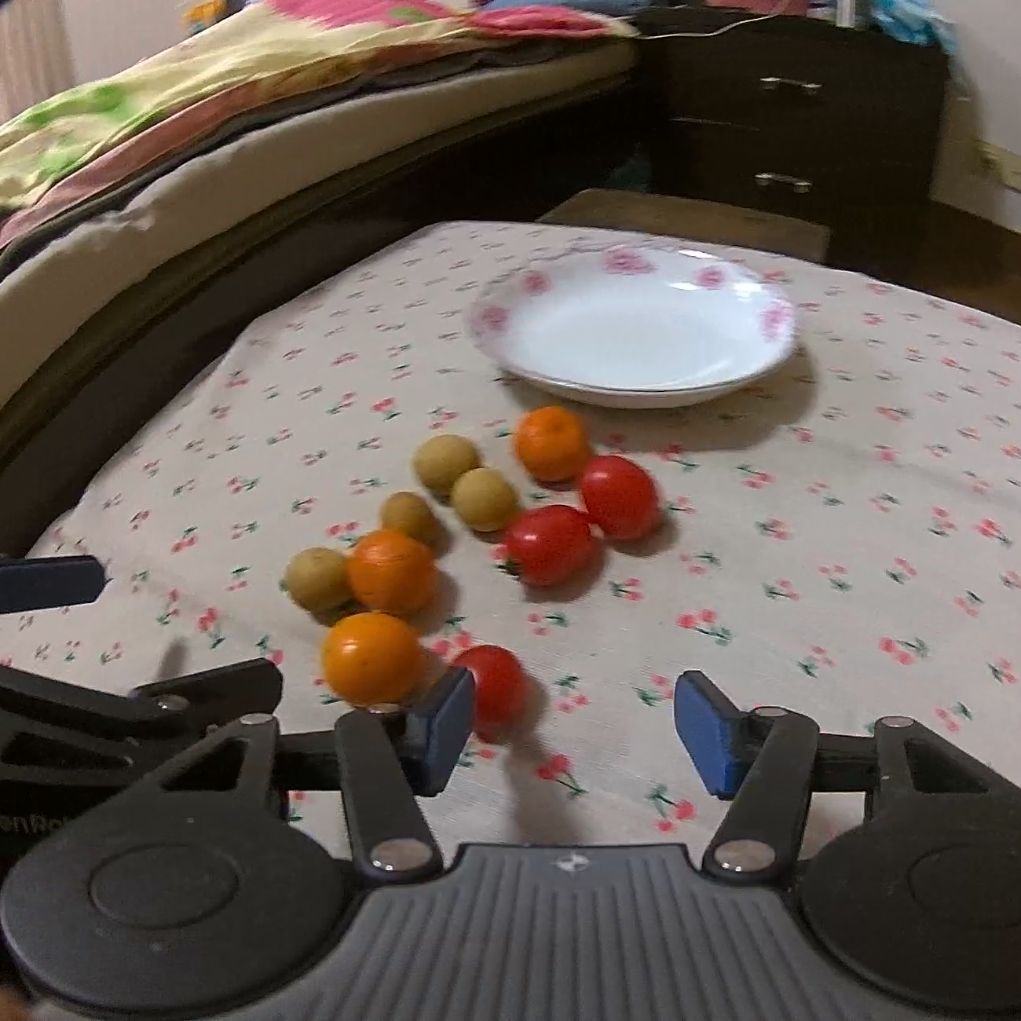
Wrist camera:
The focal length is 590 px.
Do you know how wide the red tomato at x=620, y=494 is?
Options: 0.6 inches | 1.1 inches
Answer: 1.1 inches
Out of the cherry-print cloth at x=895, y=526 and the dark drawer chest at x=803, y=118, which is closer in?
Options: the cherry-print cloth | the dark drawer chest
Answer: the cherry-print cloth
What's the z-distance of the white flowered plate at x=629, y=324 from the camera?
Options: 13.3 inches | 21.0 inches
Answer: 13.3 inches
